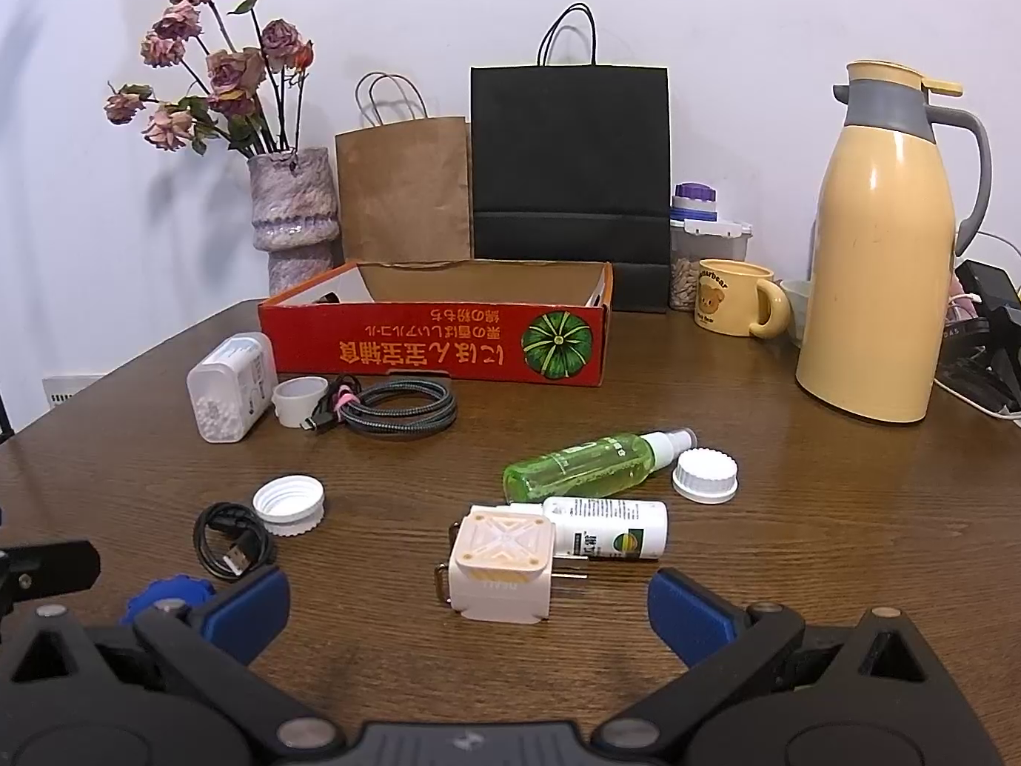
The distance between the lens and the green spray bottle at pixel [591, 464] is 11.5 in.
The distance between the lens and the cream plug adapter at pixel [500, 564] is 8.6 in.
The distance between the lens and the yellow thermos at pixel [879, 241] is 12.8 in.
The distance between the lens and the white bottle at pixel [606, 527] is 9.9 in.
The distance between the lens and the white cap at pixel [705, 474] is 11.8 in.
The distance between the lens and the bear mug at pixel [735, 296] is 22.2 in.
